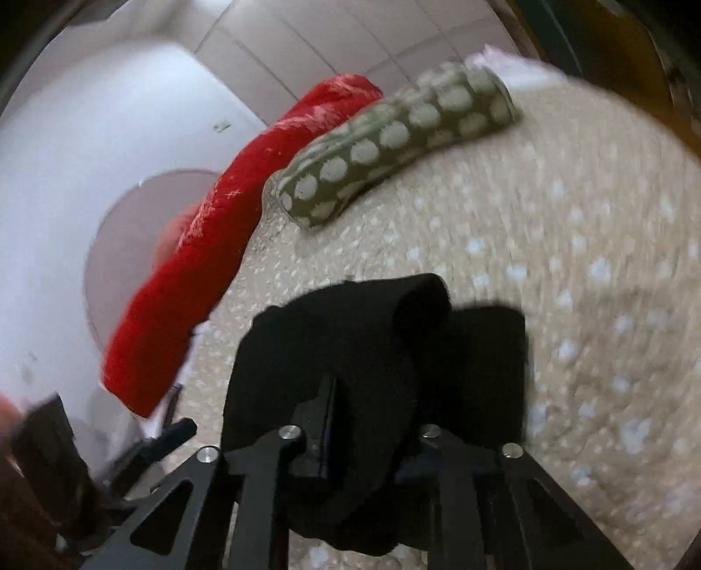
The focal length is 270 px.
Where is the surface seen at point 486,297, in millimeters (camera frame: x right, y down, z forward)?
(89, -9, 165)

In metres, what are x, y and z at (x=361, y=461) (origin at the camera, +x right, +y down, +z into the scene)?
(0.003, 0.055, 0.088)

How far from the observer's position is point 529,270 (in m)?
0.152

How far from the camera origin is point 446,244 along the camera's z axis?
0.724 feet

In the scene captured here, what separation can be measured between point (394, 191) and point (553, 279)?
26.5 centimetres

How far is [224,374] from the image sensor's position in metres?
0.354

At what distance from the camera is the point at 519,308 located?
0.472 ft

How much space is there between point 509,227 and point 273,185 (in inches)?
23.83

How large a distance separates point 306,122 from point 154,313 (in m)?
0.727

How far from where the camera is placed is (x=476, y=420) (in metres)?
0.111

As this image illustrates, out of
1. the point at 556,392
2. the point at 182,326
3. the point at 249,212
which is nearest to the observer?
the point at 556,392

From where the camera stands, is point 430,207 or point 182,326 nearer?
point 430,207

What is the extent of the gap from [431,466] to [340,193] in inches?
15.40

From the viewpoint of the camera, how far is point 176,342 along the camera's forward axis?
1.727ft

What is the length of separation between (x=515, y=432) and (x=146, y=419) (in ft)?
2.211

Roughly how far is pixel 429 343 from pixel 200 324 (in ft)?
1.905

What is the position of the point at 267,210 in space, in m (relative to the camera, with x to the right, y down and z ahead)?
(-0.215, -0.251, 0.625)

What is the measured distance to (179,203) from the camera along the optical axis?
1.359m

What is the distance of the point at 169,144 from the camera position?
1324 mm

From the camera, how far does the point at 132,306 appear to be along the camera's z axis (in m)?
0.469

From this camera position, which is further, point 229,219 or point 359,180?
point 229,219

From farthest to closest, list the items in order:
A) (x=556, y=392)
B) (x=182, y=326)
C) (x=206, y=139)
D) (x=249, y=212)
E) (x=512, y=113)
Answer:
(x=206, y=139)
(x=249, y=212)
(x=182, y=326)
(x=512, y=113)
(x=556, y=392)

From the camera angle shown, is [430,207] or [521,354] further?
[430,207]
